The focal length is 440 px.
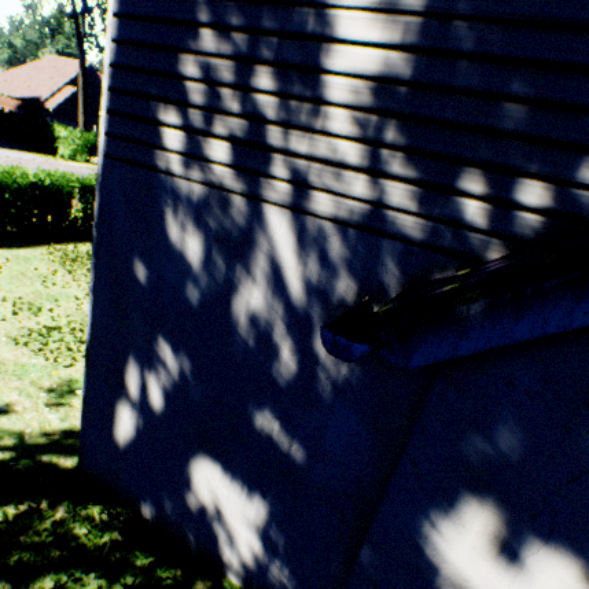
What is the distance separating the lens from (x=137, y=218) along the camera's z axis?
12.2ft

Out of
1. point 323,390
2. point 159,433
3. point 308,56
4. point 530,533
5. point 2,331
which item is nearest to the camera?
point 530,533

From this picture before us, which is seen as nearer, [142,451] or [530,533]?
[530,533]

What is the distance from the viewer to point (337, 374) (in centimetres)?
320

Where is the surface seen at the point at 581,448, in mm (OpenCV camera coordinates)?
(1323, 727, 2106)

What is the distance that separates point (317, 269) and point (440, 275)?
80 cm

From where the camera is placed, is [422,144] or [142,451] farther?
[142,451]

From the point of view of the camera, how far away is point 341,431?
326 cm

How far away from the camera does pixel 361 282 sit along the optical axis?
303 centimetres

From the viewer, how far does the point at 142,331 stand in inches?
154

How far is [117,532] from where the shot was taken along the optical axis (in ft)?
13.6

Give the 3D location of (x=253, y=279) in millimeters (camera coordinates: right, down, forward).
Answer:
(-326, -100, 3361)

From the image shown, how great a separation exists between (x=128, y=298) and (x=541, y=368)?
3228mm

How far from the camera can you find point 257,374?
3483mm

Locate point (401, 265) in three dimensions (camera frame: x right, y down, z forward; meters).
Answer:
(0.67, -0.16, 2.91)

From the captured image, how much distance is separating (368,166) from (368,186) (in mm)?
114

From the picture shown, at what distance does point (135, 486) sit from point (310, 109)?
12.9 feet

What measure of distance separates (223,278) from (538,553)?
2.64 m

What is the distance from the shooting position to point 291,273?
10.6 feet

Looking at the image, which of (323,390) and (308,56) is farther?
(323,390)

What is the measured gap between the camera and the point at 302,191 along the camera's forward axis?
122 inches

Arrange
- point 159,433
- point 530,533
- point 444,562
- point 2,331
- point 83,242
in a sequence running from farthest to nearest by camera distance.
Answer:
point 83,242
point 2,331
point 159,433
point 444,562
point 530,533

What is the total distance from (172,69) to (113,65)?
591 millimetres
